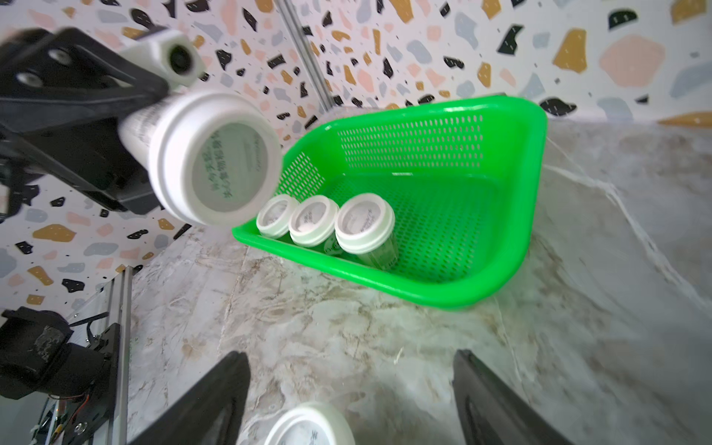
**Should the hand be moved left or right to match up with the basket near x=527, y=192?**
right

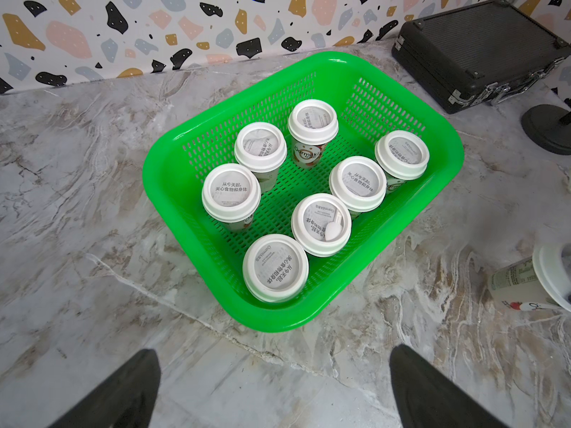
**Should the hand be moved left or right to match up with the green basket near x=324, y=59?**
right

